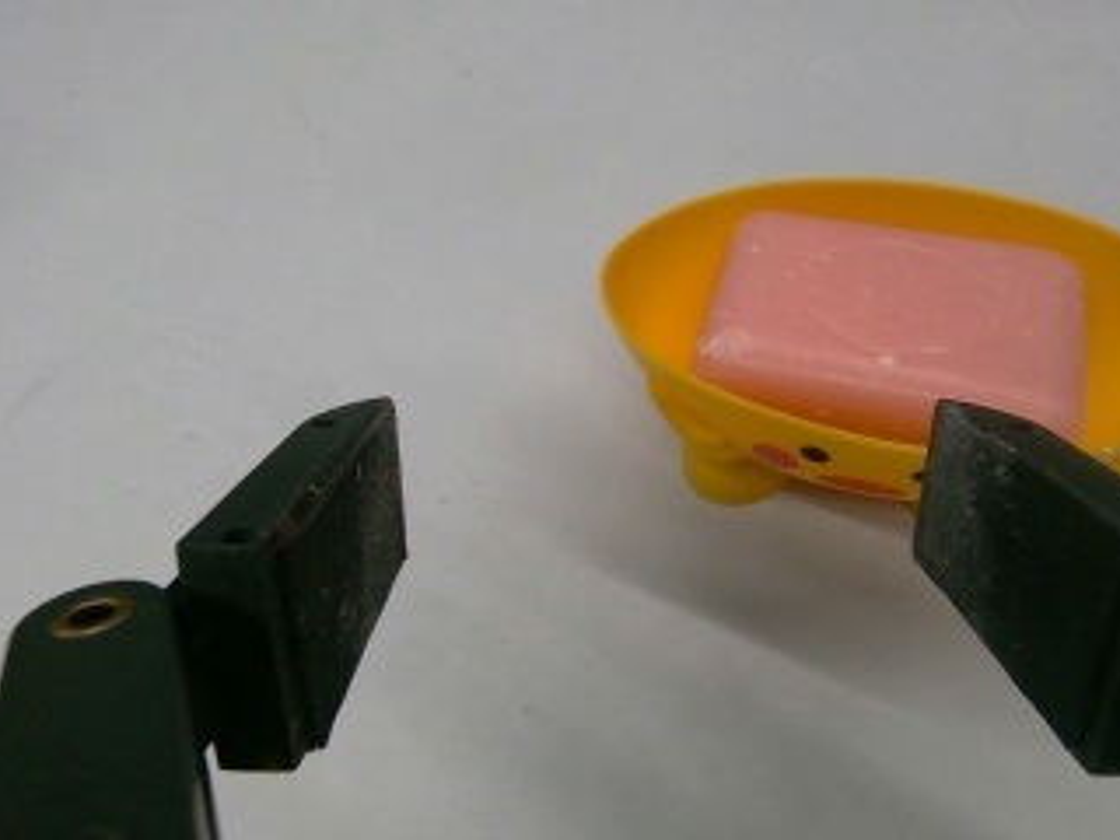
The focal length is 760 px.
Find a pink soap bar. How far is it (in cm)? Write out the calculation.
Position in the image: (873, 320)
Endpoints: (712, 307), (1083, 360)
Size in the image = sqrt((1083 - 712)^2 + (360 - 307)^2) = 375 px
True size: about 7.4 cm
Distance = focal length * true size / size in the image = 760 * 7.4 / 375 = 15.0 cm
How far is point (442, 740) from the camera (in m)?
0.175
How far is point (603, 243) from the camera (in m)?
0.264
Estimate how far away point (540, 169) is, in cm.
29.2
